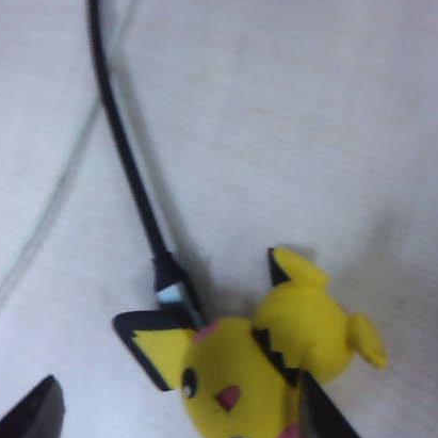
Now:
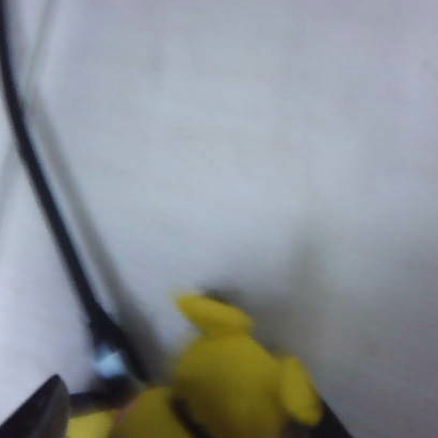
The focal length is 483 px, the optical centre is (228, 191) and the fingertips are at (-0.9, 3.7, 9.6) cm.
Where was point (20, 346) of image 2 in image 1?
[83, 273]
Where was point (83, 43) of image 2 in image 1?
[171, 20]
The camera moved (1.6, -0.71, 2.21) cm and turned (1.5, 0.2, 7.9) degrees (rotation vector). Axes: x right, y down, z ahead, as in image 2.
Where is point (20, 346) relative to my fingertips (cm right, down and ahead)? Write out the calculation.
Same point in image 1: (83, 273)
Lens distortion: small
With the camera's turn undone = (83, 273) rotated by (-1.5, -0.2, -7.9) degrees = (94, 306)
Disparity in x = 94 − 20 = 74 px
Pixels from centre = 94 − 228 = -134 px
Depth = (focal length × move right − pixels from centre × move ahead) ÷ disparity = (483 × 1.6 − (-134) × 2.21) ÷ 74 = (772.8 − (-296.14)) ÷ 74 = 1068.94 ÷ 74 = 14.4 cm
Right of the camera = (x − centre x) × depth ÷ focal length = (20 − 228) × 14.4 ÷ 483 = -6.2 cm
Down from the camera = (y − centre y) × depth ÷ focal length = (346 − 191) × 14.4 ÷ 483 = 4.6 cm
From the fingertips = (right, down, depth) − fingertips = (-6.2, 4.6, 14.4) − (-0.9, 3.7, 9.6) = (-5.3, 0.9, 4.8) cm
Between the fingers? no
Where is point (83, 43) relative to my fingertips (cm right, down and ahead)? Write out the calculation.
Same point in image 1: (171, 20)
Lens distortion: small
With the camera's turn undone = (171, 20) rotated by (-1.5, -0.2, -7.9) degrees = (148, 43)
Disparity in x = 148 − 83 = 65 px
Pixels from centre = 148 − 228 = -80 px
Depth = (focal length × move right − pixels from centre × move ahead) ÷ disparity = (483 × 1.6 − (-80) × 2.21) ÷ 65 = (772.8 − (-176.8)) ÷ 65 = 949.6 ÷ 65 = 14.6 cm
Right of the camera = (x − centre x) × depth ÷ focal length = (83 − 228) × 14.6 ÷ 483 = -4.4 cm
Down from the camera = (y − centre y) × depth ÷ focal length = (43 − 191) × 14.6 ÷ 483 = -4.5 cm
From the fingertips = (right, down, depth) − fingertips = (-4.4, -4.5, 14.6) − (-0.9, 3.7, 9.6) = (-3.5, -8.2, 5.0) cm
Between the fingers? no
